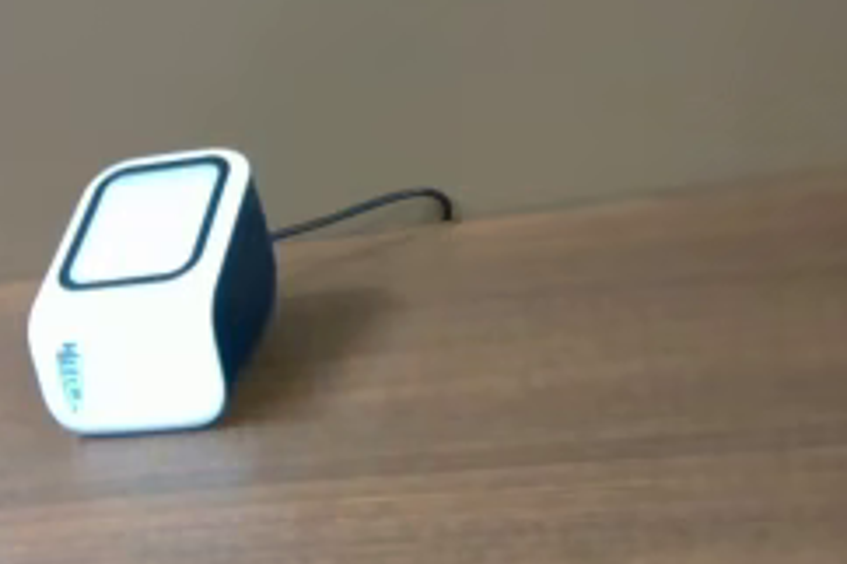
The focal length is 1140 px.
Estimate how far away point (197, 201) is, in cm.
53.5
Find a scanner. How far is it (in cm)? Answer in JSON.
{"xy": [148, 292], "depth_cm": 49.3}
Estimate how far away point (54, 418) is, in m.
0.539
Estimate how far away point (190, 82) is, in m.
0.632
